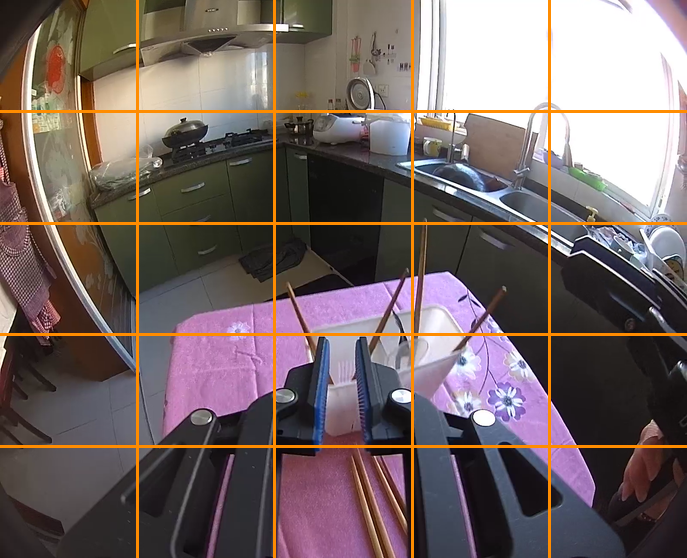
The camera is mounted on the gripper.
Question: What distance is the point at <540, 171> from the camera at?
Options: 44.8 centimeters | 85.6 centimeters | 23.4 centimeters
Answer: 85.6 centimeters

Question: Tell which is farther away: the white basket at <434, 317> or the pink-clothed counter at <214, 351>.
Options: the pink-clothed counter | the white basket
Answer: the pink-clothed counter

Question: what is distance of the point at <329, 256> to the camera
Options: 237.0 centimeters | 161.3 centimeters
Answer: 161.3 centimeters

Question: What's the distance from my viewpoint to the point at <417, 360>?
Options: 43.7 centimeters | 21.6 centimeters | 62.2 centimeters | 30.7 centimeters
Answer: 21.6 centimeters

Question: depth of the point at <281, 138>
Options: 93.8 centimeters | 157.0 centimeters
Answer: 157.0 centimeters

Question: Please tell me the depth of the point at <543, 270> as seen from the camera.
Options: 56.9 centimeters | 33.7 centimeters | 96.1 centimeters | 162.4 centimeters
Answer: 56.9 centimeters

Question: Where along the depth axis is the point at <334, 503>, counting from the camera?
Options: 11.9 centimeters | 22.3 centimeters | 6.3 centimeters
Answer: 22.3 centimeters

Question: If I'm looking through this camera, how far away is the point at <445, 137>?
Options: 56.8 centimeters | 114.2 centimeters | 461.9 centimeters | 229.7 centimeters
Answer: 114.2 centimeters

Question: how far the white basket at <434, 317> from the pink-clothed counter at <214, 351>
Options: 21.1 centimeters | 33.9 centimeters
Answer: 33.9 centimeters

